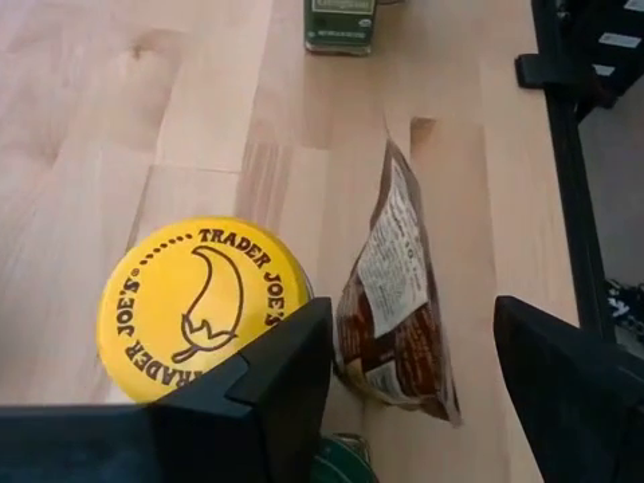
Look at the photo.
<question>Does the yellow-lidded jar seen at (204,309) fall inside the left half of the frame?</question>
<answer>yes</answer>
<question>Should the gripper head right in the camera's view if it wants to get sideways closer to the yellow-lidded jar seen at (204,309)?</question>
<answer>no</answer>
